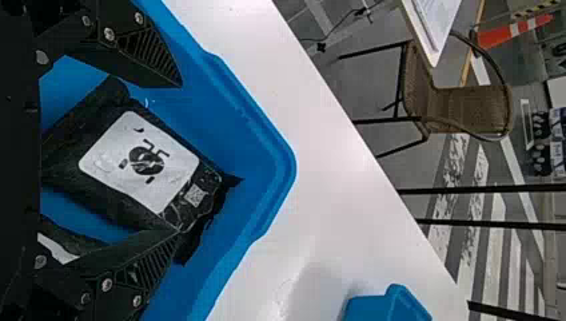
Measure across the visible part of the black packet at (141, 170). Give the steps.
Actual size ≈ 12.7 cm
Edges: (61, 119), (213, 217)
Size in pixels = √((213 - 61)² + (217 - 119)²) = 181 px
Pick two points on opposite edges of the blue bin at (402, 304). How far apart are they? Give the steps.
Actual size ≈ 9.2 cm
Edges: (349, 302), (419, 302)
Size in pixels = 419 - 349 = 70 px
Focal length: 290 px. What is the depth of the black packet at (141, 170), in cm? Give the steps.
Depth = focal length · actual size / size in pixels = 290 · 12.7 / 181 = 20.3 cm
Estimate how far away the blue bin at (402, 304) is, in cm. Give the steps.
Depth = focal length · actual size / size in pixels = 290 · 9.2 / 70 = 38.1 cm
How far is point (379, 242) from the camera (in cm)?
47.3
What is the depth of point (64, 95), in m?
0.208
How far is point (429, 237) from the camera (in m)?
2.383
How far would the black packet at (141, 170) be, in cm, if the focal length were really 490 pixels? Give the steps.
Depth = focal length · actual size / size in pixels = 490 · 12.7 / 181 = 34.4 cm
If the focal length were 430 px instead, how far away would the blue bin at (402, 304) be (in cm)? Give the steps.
Depth = focal length · actual size / size in pixels = 430 · 9.2 / 70 = 56.5 cm
